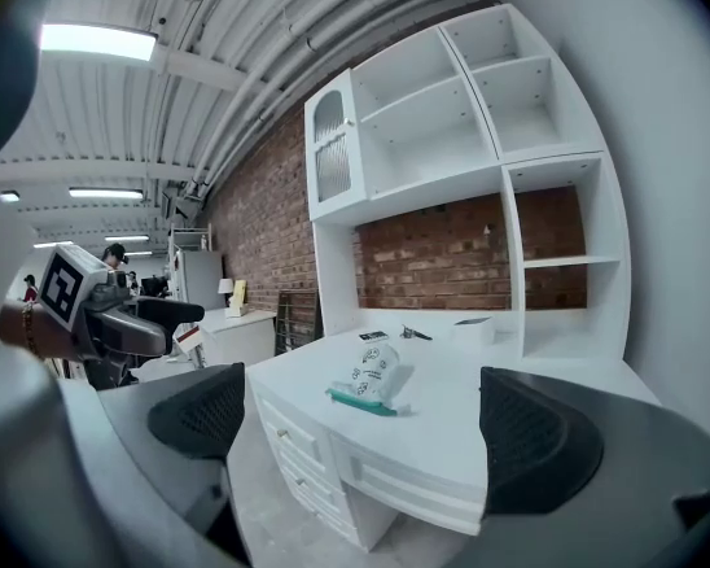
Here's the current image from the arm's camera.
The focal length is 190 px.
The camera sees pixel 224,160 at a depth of 1869 mm.
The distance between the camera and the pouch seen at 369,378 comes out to 423 mm.
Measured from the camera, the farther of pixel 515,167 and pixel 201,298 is pixel 201,298.
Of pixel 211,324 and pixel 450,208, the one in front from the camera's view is pixel 450,208.
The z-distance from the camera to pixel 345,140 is 645 mm.
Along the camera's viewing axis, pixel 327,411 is 365 mm out.
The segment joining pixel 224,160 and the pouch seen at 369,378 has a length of 2740 mm.
